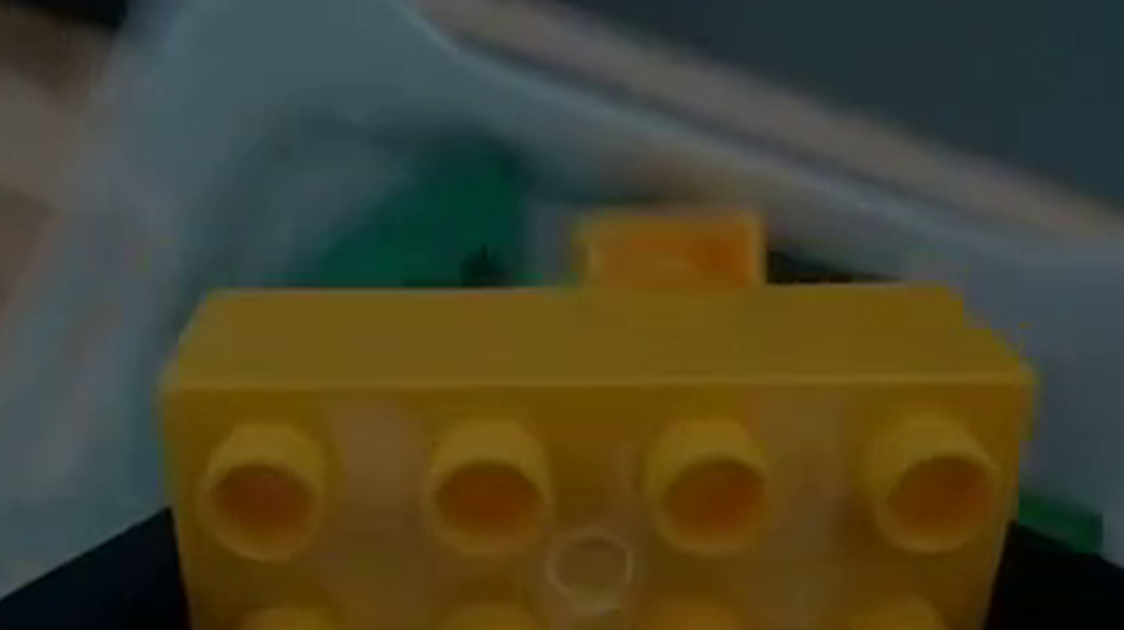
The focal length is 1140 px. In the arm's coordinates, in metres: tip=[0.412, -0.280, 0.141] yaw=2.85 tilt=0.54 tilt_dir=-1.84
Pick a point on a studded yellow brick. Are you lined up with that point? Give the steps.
Studded yellow brick: at (597, 547)
Spot straight below the gripper: (581, 543)
Error right in the image ~ -0.001 m
Error up in the image ~ -0.001 m
Image right, in the arm's axes = (cos(yaw), sin(yaw)) = (cos(2.85), sin(2.85)) = (-0.958, 0.287)
Image up, in the arm's axes = (-sin(yaw), cos(yaw)) = (-0.287, -0.958)
Move = error right * image right + error up * image up = -0.001 * (-0.958, 0.287) + (-0.001) * (-0.287, -0.958) = (0.001, 0.001) m
Target = tip + move = (0.412, -0.280) + (0.001, 0.001) = (0.413, -0.279) m
Length of the move = sqrt(0.001**2 + 0.001**2) = 0.001 m
Lined up (within 0.02 m)? 0.001 < 0.02, so yes
